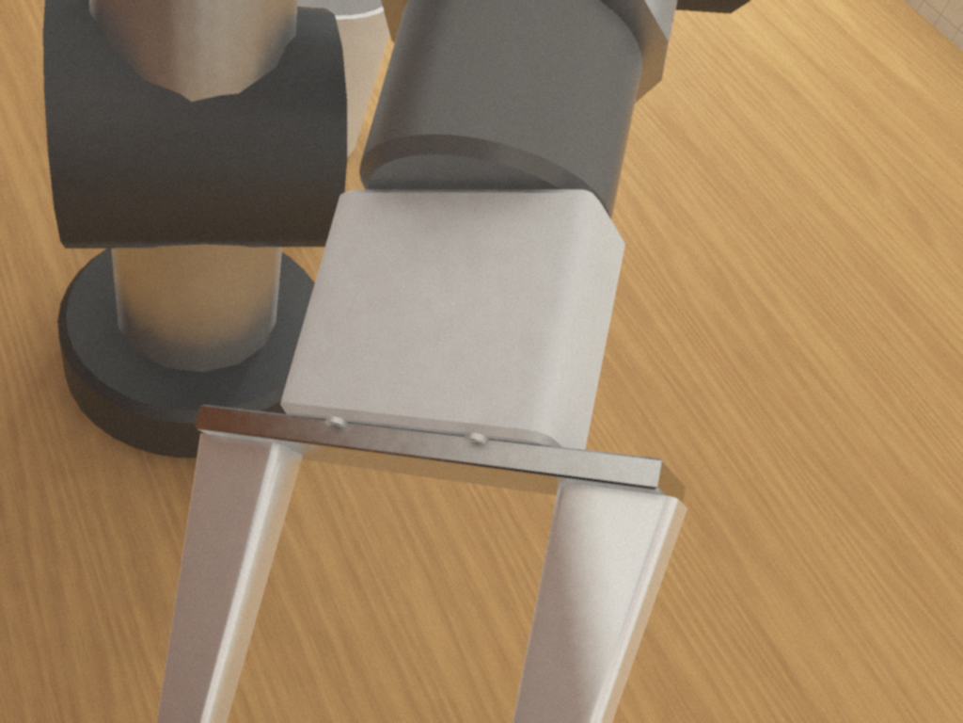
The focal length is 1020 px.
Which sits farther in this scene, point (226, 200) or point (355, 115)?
point (355, 115)

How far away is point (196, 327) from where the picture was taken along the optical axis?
0.432 m

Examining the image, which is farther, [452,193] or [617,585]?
[452,193]

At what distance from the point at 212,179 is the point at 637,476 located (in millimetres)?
228

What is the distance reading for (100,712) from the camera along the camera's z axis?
38.8 cm

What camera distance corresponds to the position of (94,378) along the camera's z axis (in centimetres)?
44.2

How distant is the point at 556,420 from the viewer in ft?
0.663

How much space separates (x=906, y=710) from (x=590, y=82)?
0.365 metres

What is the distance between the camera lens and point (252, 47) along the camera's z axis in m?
0.349

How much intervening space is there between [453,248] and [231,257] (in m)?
0.210

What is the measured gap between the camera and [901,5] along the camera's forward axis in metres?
0.910

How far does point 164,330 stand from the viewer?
0.434 meters

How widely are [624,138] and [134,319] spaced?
27.4 centimetres

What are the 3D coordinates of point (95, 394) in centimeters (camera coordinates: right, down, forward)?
(-16.7, 1.4, 44.3)

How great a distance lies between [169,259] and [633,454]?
9.82 inches

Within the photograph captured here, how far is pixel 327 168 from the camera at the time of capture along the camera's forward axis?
1.217 feet

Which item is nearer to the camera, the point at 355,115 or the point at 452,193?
the point at 452,193

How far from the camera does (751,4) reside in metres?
0.853

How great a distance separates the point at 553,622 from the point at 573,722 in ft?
0.059

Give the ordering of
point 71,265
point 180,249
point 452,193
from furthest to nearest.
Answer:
1. point 71,265
2. point 180,249
3. point 452,193

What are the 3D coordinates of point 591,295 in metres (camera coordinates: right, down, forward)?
(0.023, -0.014, 0.215)

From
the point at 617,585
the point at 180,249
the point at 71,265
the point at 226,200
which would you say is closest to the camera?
the point at 617,585

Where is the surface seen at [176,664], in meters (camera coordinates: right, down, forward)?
(-0.066, 0.066, 0.222)
